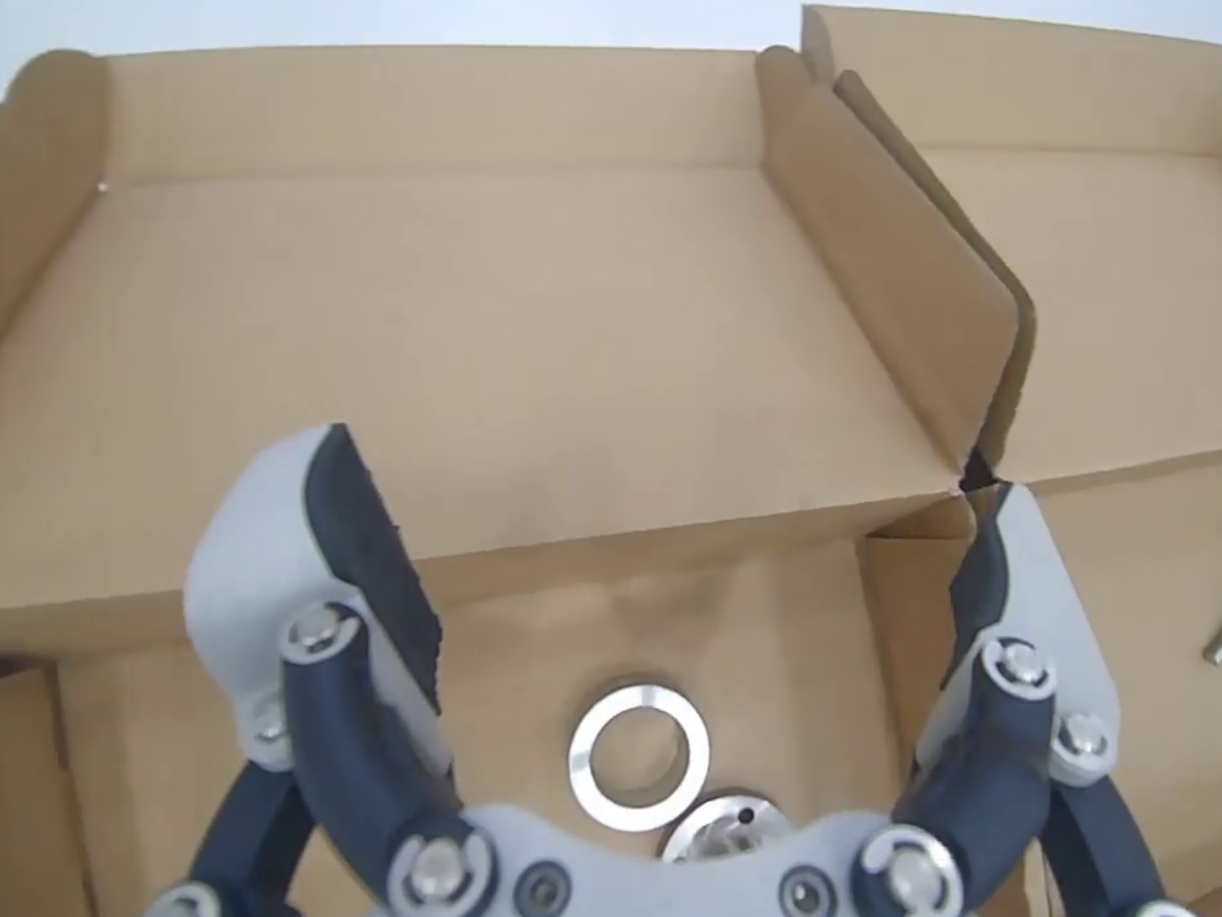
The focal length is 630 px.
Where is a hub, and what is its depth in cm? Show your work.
Pixel: (727, 824)
Opposite edges: (669, 833), (785, 815)
Size in the image = √((785 − 669)² + (833 − 815)²) = 117 px
Actual size ≈ 4.5 cm
Distance = focal length × actual size / size in the image = 630 × 4.5 / 117 = 24.2 cm
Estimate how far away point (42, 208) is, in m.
0.222
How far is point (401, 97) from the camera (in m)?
0.290
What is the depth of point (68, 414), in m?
0.180
